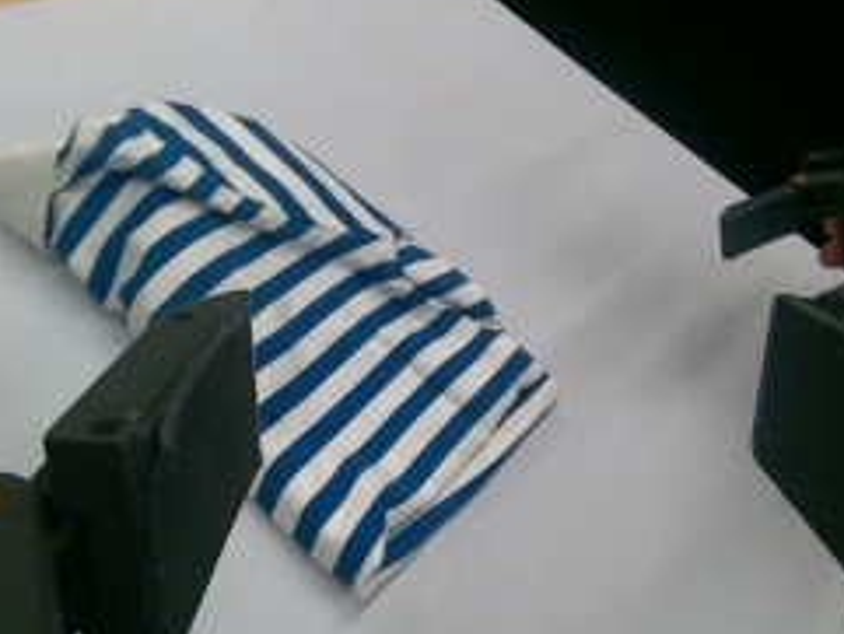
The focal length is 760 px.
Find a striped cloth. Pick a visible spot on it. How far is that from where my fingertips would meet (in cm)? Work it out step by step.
Where the fingertips would meet: pixel (498, 346), depth ≈ 11.2 cm
Striped cloth: pixel (201, 211), depth ≈ 30.2 cm
Forward = object depth - fingertip depth = 30.2 - 11.2 = 19.0 cm
Right of the fingertips ≈ -10.1 cm
Down from the fingertips ≈ -5.0 cm
Straight-line distance = √(forward² + right² + down²) = √(19.0² + (-10.1)² + (-5.0)²) = 22.1 cm
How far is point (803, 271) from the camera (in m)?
0.51
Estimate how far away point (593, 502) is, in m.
0.33
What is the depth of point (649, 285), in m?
0.44
